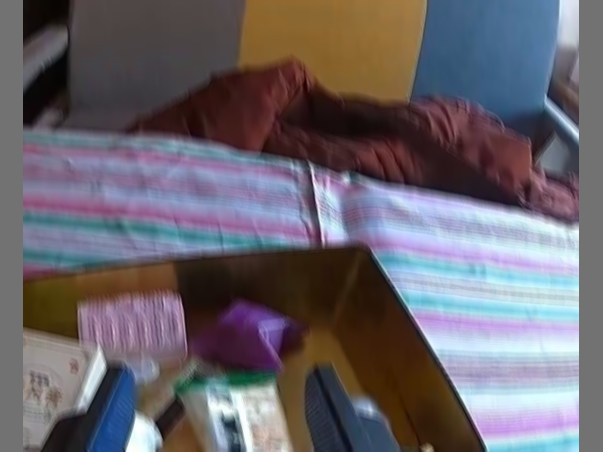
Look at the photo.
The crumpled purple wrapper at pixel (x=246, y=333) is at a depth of 25.6 centimetres.
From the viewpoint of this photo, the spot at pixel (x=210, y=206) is 40.2 centimetres away.
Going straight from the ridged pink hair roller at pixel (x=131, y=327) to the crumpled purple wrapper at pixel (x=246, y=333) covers 6.9 centimetres.
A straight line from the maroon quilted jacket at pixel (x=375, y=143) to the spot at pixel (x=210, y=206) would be 26.8 centimetres long.
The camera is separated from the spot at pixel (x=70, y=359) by 20.2 centimetres.
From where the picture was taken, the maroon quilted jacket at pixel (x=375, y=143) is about 57.9 centimetres away.
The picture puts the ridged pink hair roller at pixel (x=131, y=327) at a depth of 24.8 centimetres.
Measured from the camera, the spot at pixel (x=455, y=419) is 22.6 centimetres away.
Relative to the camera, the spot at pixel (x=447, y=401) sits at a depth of 23.4 centimetres.
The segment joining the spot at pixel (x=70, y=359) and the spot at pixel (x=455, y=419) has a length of 21.2 centimetres.
